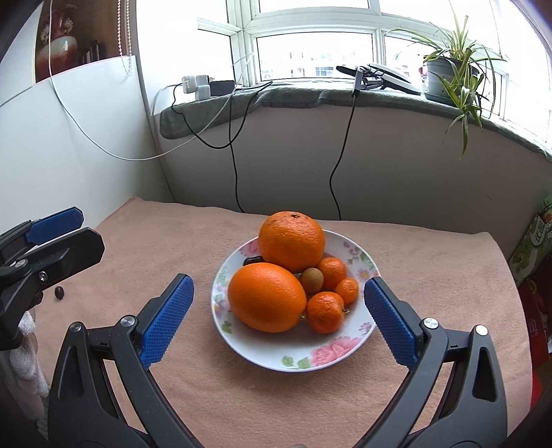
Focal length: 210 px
From the viewpoint of this photo, the surface at <269, 292> is 17.1 centimetres away.
A straight line from the surface at <262, 136> to the surface at <359, 281> would be 34.3 centimetres long.
From where the picture was taken, the surface at <262, 136> is about 42.7 centimetres away.
The surface at <209, 319> is at a depth of 21.5 centimetres.
